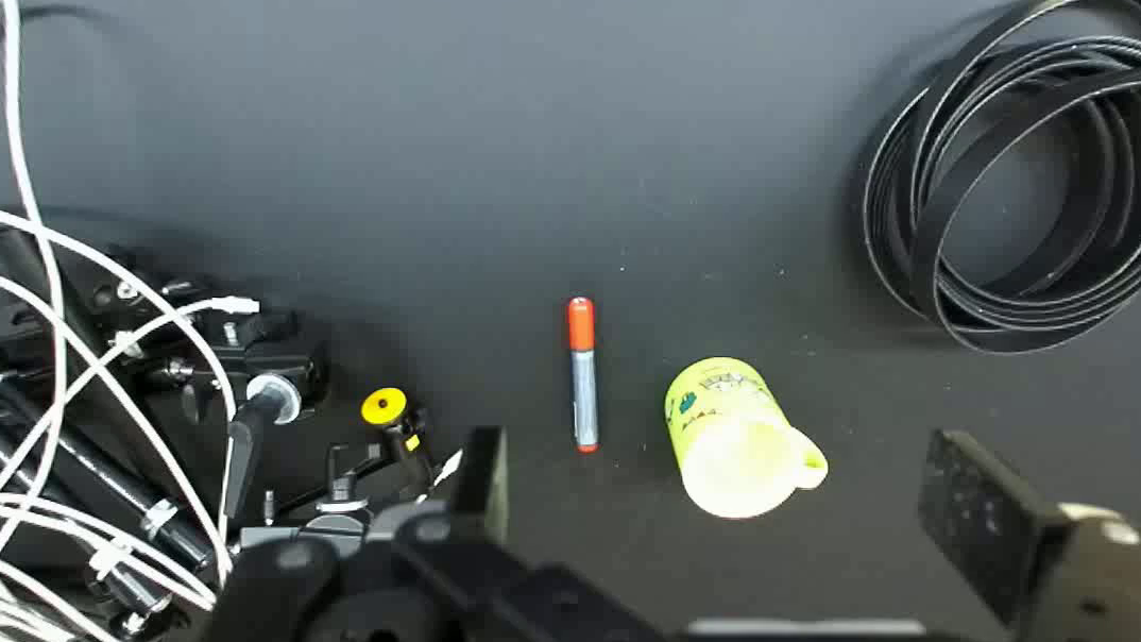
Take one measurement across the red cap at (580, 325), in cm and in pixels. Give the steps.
Physical size ≈ 4.1 cm
Opposite edges: (580, 297), (580, 350)
Size in the image = 350 - 297 = 53 px
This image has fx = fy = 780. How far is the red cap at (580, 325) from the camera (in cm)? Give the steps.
Distance = focal length · physical size / size in the image = 780 · 4.1 / 53 = 60.3 cm
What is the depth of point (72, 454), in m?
0.53
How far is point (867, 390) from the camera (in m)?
0.64
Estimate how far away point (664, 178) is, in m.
0.55
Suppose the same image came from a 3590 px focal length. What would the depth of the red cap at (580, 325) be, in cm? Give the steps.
Distance = focal length · physical size / size in the image = 3590 · 4.1 / 53 = 277.7 cm
